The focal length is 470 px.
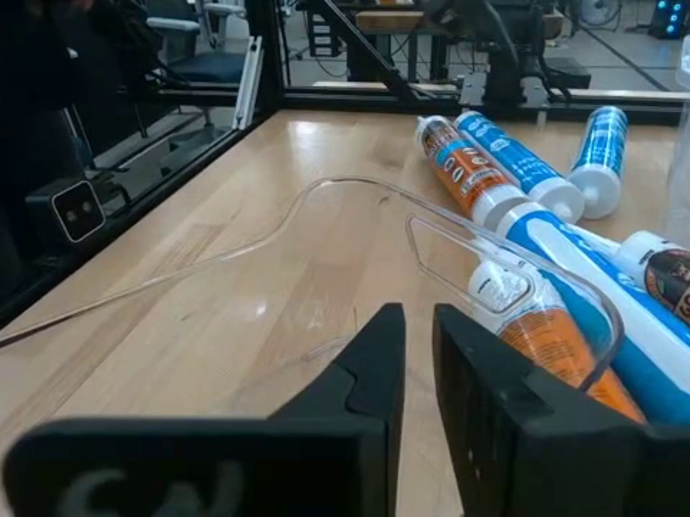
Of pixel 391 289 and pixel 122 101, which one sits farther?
pixel 122 101

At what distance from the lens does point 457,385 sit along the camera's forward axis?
88mm

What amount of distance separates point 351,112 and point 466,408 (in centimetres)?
68.7

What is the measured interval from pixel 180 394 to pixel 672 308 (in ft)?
0.99

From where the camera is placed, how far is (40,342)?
321 mm

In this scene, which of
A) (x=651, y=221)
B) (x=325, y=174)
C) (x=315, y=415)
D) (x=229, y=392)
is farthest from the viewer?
(x=325, y=174)

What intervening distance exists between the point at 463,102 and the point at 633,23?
461.0 cm

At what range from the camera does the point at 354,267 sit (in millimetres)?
373

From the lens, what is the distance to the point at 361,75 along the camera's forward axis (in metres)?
0.76

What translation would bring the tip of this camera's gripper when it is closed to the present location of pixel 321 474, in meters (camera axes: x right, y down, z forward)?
(-0.018, -0.002, -0.073)

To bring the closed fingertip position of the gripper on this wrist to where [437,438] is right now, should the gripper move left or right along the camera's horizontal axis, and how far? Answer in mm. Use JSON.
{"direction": "right", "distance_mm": 32}

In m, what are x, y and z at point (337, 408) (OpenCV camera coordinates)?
(-0.001, 0.020, 0.062)

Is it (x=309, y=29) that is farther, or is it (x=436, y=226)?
(x=309, y=29)

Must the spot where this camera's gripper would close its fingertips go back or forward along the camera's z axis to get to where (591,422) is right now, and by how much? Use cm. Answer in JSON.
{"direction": "back", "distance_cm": 5.1}

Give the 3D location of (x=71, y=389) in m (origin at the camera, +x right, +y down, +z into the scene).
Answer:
(-0.163, 0.078, 0.283)

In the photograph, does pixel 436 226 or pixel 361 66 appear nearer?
pixel 436 226

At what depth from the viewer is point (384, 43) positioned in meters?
1.86

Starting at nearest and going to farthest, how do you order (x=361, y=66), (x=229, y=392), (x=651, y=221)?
(x=229, y=392), (x=651, y=221), (x=361, y=66)

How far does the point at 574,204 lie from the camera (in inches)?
14.64

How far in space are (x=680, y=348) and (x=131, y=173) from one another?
53.0cm

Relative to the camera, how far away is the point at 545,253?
30.5 cm

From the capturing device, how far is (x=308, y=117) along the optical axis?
0.72m

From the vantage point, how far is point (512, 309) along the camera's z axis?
259 mm

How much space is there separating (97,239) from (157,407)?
220 mm

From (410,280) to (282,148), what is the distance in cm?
32.8

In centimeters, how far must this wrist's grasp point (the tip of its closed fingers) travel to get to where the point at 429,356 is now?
18.6

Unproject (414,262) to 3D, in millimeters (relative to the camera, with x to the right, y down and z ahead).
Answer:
(57, 3, 376)
